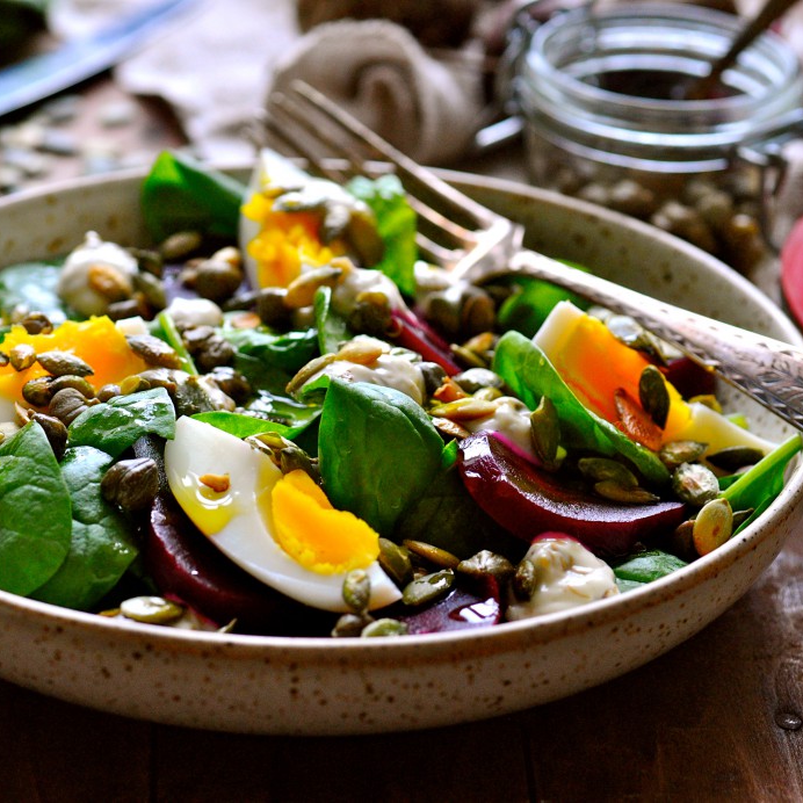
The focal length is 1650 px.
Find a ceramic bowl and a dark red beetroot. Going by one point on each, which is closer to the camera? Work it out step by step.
Ceramic bowl: pixel (265, 664), depth ≈ 29.1 cm
Dark red beetroot: pixel (555, 501), depth ≈ 34.4 cm
Compare the depths: 29.1 < 34.4
Closer to the camera: ceramic bowl
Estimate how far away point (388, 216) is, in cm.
42.6
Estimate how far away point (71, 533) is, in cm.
32.4
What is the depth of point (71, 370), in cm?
36.3
